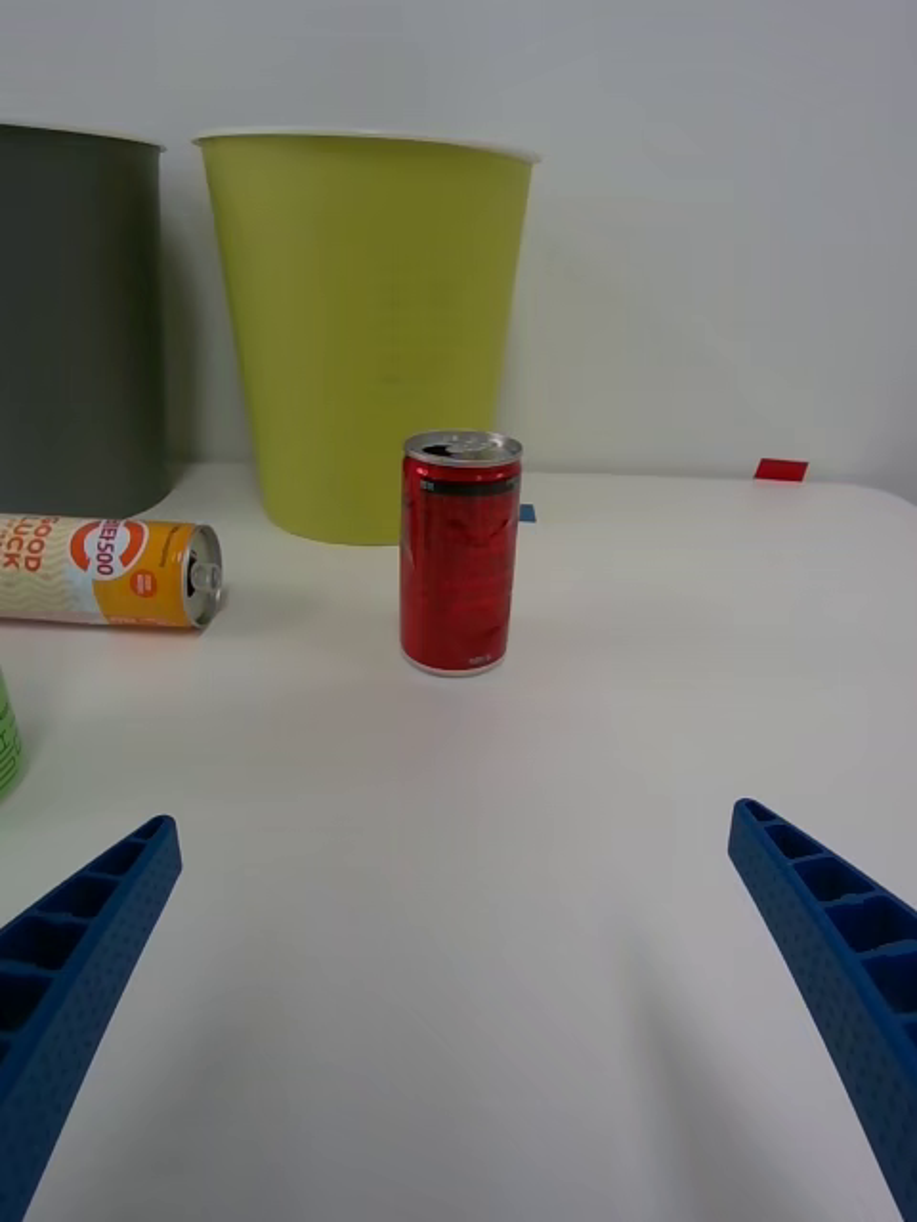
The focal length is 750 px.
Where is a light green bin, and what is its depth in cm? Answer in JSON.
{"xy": [365, 329], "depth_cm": 42.4}
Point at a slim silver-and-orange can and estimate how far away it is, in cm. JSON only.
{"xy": [104, 569], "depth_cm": 35.4}
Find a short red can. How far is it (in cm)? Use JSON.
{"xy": [461, 554], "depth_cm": 32.1}
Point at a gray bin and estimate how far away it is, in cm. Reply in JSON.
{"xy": [75, 321], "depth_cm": 44.5}
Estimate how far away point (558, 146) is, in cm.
53.4
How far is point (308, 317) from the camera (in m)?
0.422
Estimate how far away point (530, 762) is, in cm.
30.4
